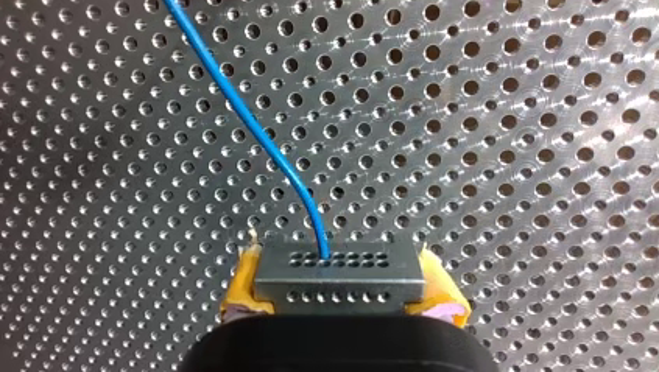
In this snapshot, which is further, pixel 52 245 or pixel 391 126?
pixel 52 245

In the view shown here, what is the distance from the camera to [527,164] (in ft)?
0.871

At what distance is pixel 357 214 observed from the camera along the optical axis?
0.980ft

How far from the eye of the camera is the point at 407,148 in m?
0.277

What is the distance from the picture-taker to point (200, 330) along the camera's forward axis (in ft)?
1.196

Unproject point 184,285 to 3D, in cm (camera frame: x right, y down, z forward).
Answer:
(-10.8, 7.5, 35.0)

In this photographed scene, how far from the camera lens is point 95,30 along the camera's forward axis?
29.3 cm

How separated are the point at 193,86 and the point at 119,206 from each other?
4.35 inches

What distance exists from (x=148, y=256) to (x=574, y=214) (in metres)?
0.287

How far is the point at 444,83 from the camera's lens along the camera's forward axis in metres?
0.260

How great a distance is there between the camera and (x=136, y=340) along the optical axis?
0.382 meters

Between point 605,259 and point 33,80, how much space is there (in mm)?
378

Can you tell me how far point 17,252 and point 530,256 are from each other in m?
0.382

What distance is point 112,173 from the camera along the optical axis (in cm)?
33.0

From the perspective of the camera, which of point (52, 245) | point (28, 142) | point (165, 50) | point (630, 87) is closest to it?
point (630, 87)

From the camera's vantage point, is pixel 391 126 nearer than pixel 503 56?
No

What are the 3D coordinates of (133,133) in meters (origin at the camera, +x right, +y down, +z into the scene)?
(-0.130, -0.035, 0.313)

